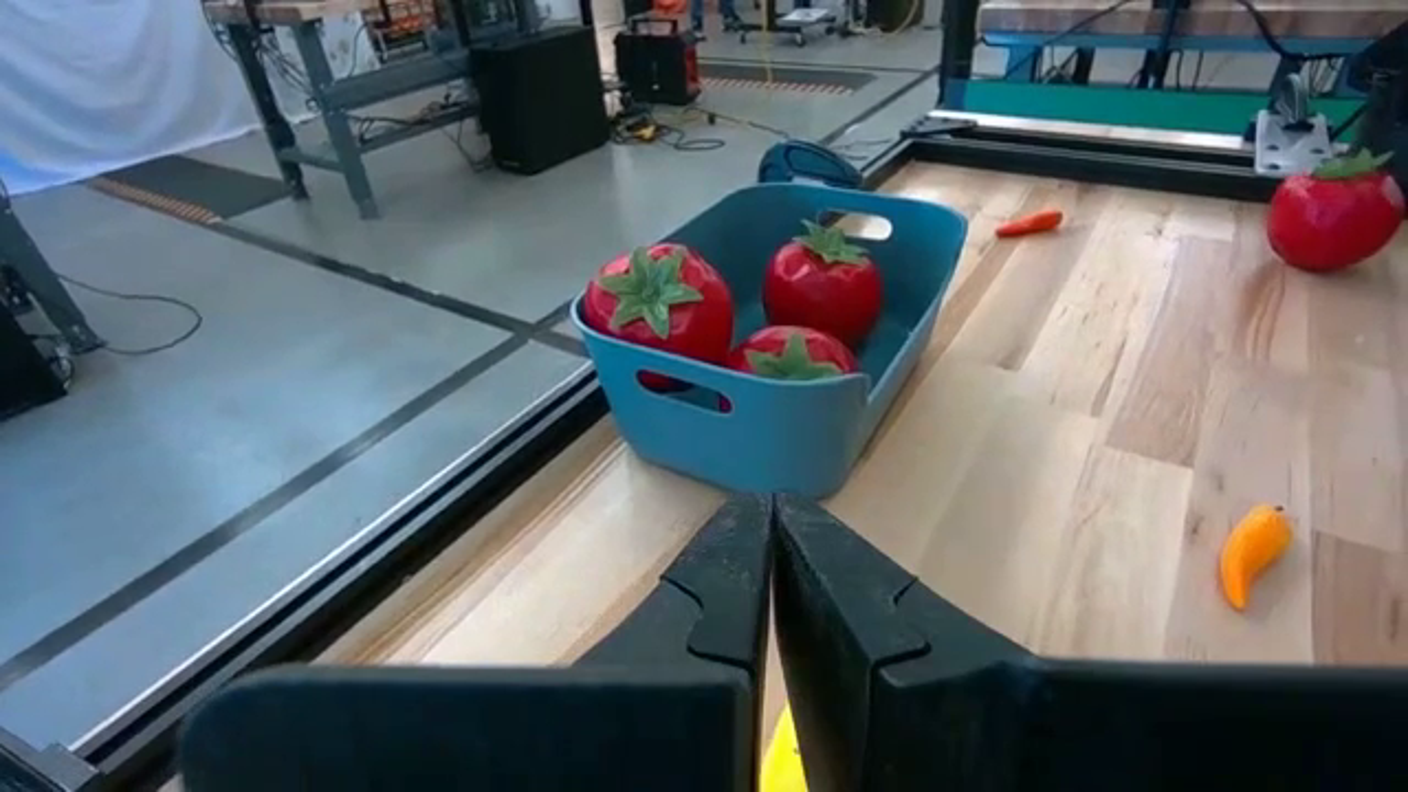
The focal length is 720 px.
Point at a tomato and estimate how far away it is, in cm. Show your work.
Pixel: (823, 295)
Edge pixels: (770, 265), (880, 298)
Span in the image = √((880 − 770)² + (298 − 265)²) = 115 px
Real span ≈ 6.4 cm
Depth = focal length × real span ÷ span in the image = 720 × 6.4 ÷ 115 = 40.1 cm
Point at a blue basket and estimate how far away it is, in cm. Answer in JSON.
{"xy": [775, 447], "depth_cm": 28.9}
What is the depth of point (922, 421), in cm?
37.4
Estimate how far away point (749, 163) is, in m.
3.589
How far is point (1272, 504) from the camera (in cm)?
30.9
